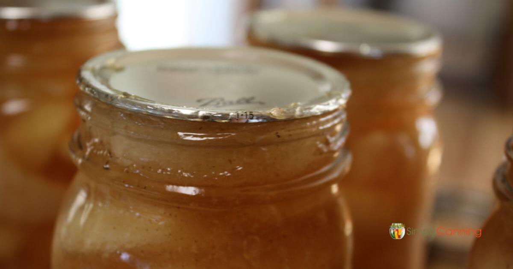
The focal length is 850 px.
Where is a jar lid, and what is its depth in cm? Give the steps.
Location: (215, 84)
Edge pixels: (77, 78), (348, 90)
Size in the image = √((348 − 77)² + (90 − 78)²) = 271 px
Physical size ≈ 8.6 cm
Depth = focal length × physical size / size in the image = 850 × 8.6 / 271 = 27.0 cm
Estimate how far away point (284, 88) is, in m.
0.272
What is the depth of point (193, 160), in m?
0.235
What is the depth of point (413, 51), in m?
0.330
